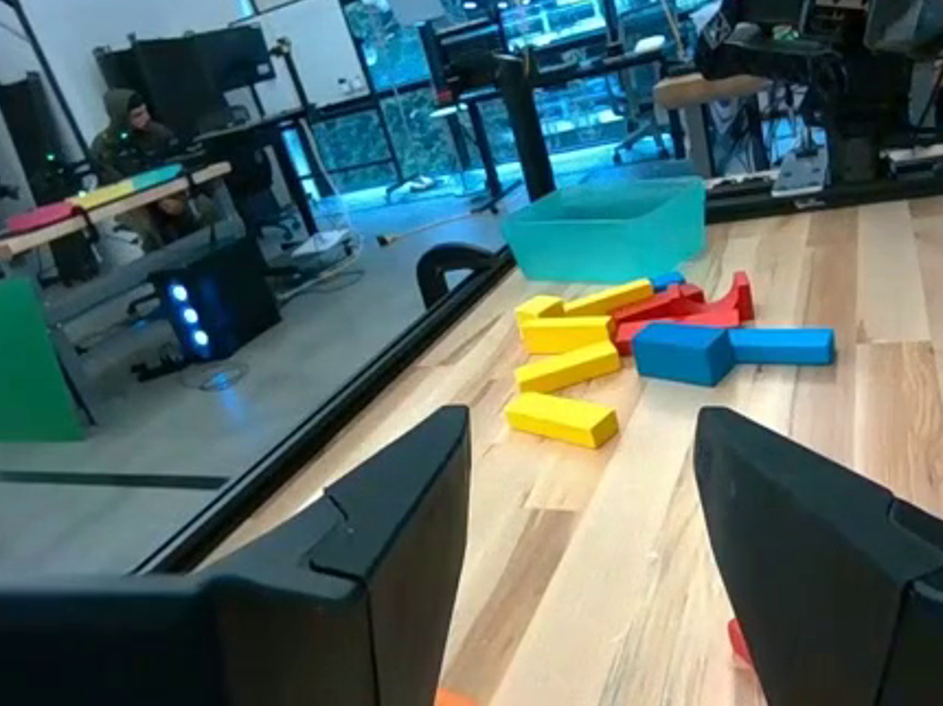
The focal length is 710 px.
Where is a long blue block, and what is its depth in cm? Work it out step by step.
Pixel: (764, 345)
Edges: (733, 347), (834, 347)
Apparent span = 834 - 733 = 101 px
True span ~ 6.2 cm
Distance from the camera = focal length * true span / apparent span = 710 * 6.2 / 101 = 43.6 cm
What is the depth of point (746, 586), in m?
0.09
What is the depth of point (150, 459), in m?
2.58
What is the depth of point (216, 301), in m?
3.37
